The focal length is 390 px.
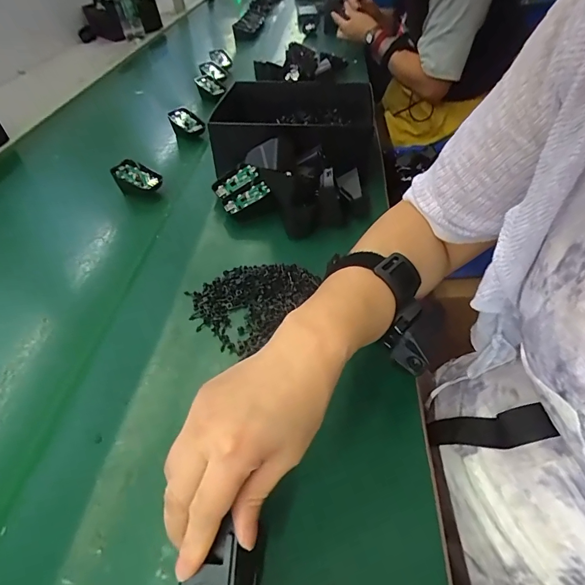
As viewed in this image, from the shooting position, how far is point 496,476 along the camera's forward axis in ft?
0.95

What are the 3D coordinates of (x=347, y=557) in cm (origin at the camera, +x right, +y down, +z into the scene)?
(3.6, 17.5, 26.1)

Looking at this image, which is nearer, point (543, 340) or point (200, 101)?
point (543, 340)

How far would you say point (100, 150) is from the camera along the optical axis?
100.3 cm

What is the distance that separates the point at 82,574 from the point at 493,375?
34.1 cm

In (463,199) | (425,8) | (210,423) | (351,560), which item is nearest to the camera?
(210,423)

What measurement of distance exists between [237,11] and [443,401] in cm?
166.9

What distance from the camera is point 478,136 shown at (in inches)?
10.65

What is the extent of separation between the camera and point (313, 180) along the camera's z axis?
1.540ft

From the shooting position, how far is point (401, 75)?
3.022ft

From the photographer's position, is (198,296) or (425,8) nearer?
(198,296)

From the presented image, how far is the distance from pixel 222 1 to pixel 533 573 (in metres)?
1.81

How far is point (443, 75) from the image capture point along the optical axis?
2.774 feet

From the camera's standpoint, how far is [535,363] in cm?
22.7

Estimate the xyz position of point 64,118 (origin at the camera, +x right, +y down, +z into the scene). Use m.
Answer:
(-0.491, -0.376, 0.847)

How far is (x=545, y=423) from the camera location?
0.26 meters

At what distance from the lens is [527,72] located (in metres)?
0.23

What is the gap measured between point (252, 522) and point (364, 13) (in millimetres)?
1076

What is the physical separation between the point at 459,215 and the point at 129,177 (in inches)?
18.19

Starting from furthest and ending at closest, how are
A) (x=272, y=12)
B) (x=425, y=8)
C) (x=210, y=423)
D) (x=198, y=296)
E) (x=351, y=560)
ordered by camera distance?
1. (x=272, y=12)
2. (x=425, y=8)
3. (x=198, y=296)
4. (x=351, y=560)
5. (x=210, y=423)

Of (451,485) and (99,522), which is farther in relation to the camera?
(451,485)

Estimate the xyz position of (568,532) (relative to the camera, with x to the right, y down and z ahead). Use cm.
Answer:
(17.4, 15.2, 24.8)

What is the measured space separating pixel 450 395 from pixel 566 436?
0.17 metres
